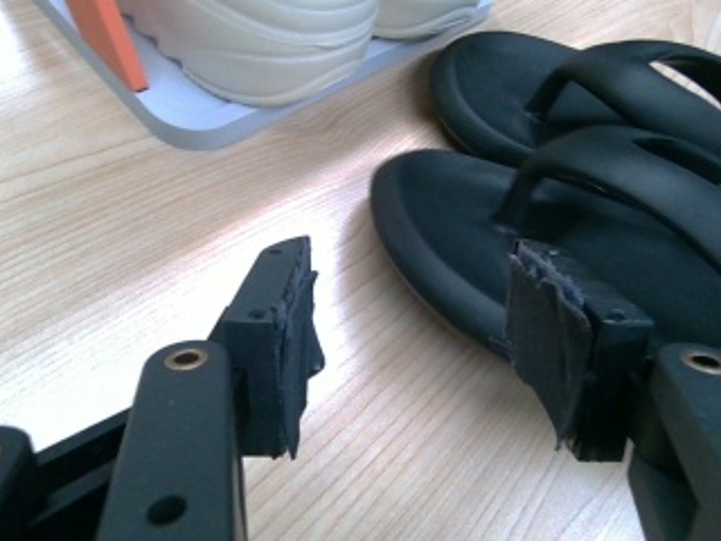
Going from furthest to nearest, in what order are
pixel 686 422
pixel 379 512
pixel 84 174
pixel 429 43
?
pixel 429 43 > pixel 84 174 > pixel 379 512 > pixel 686 422

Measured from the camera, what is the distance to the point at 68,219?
6.89 inches

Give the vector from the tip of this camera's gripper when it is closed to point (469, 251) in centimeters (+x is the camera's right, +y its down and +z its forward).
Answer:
(3.2, -0.9, 7.9)

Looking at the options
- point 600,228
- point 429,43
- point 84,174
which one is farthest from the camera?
point 429,43

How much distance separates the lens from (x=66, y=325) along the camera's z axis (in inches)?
6.21

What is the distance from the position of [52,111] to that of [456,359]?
0.617 feet

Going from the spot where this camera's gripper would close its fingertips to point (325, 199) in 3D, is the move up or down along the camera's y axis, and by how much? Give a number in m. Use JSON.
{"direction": "up", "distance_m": 0.032}

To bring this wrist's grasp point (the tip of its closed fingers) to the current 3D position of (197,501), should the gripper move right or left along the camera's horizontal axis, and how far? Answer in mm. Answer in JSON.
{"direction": "left", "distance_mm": 27}

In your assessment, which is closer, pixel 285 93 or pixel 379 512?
pixel 379 512

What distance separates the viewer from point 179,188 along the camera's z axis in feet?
0.635

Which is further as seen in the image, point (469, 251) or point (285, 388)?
point (469, 251)

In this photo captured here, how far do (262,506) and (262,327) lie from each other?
0.324ft

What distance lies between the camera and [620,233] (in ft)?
0.690

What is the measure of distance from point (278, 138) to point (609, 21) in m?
0.292

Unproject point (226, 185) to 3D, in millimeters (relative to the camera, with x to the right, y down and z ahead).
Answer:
(-55, -35, 200)

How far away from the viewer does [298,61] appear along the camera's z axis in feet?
0.622

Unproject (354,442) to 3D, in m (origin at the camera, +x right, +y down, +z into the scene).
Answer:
(-0.002, 0.058, 0.165)

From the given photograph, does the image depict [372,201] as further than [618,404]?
Yes

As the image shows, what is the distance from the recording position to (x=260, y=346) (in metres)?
0.075

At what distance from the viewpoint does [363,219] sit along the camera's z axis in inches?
8.30

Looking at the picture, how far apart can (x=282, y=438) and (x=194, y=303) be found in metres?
0.104

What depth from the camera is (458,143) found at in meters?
0.250

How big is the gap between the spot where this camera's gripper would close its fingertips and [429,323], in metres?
0.088

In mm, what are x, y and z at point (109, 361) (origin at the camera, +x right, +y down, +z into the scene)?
(-80, 29, 156)

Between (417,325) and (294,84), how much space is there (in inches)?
4.30

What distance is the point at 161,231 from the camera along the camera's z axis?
18.3 centimetres

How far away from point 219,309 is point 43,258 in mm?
61
